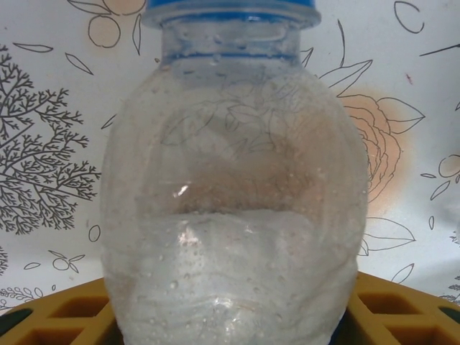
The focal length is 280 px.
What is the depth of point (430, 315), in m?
0.06
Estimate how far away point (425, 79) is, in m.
0.08
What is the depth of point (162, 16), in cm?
7.2
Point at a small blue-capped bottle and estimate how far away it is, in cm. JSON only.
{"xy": [197, 140], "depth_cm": 7.2}
